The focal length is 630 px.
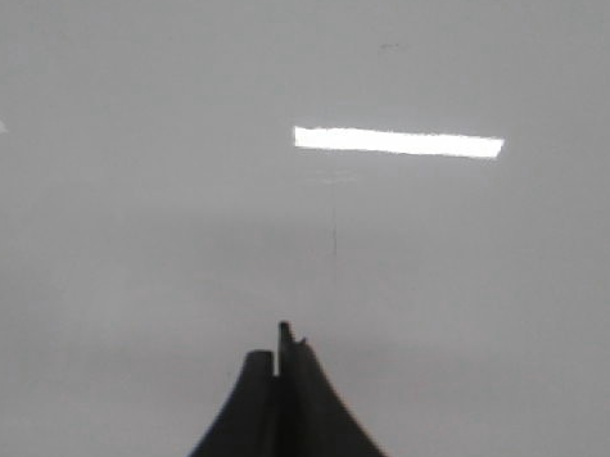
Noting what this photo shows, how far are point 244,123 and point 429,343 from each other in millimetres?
137

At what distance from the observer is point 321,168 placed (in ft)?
1.00

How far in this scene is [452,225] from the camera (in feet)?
0.98

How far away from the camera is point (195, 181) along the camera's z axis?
0.31 meters

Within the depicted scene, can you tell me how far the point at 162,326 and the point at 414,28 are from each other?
0.19 m

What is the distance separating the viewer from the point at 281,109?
30.7 centimetres

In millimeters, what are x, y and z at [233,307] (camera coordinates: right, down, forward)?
(-35, 39, 310)

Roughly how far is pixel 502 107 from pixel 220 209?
141 millimetres

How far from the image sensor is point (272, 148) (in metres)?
0.31

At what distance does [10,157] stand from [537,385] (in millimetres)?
280

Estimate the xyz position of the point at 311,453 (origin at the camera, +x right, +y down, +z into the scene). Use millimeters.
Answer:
(1, 28, 78)

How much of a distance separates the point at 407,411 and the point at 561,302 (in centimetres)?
8.6

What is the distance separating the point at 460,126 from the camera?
11.80 inches

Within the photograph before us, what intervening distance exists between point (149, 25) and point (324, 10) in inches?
3.41

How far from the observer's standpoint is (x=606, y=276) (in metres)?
0.30

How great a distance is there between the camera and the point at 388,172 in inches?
11.90

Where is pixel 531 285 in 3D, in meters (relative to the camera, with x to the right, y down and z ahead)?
(0.103, 0.026, 0.297)

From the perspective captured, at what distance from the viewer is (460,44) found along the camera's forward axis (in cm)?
29.9
